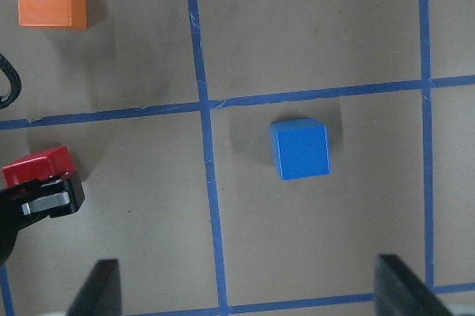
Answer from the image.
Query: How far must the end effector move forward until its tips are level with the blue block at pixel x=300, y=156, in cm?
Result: Roughly 24.5 centimetres.
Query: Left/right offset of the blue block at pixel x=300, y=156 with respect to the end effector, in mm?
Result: 71 millimetres to the right to line up with the blue block at pixel x=300, y=156.
